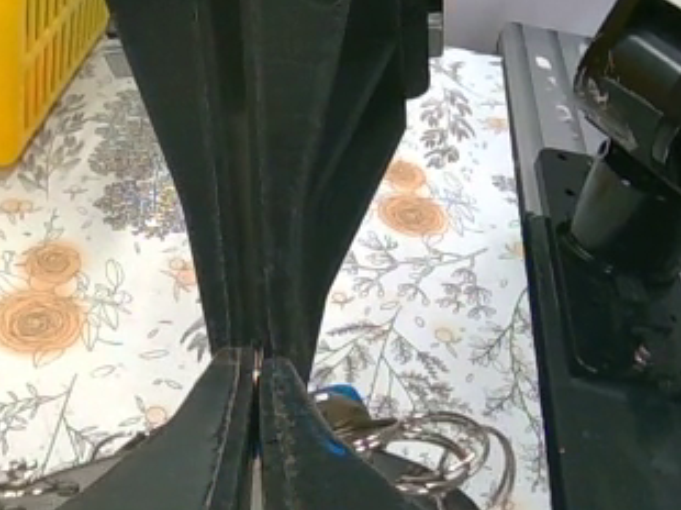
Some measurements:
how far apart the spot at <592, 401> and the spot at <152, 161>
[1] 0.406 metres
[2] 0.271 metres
[2] 0.271 metres
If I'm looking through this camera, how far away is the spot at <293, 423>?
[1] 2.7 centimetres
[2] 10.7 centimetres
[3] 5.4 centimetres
[2] 10.7 centimetres
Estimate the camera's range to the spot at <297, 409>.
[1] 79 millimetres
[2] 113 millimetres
[2] 113 millimetres
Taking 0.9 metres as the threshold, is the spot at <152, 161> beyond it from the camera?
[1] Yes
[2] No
[2] No
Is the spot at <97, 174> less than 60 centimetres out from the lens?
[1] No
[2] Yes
[2] Yes
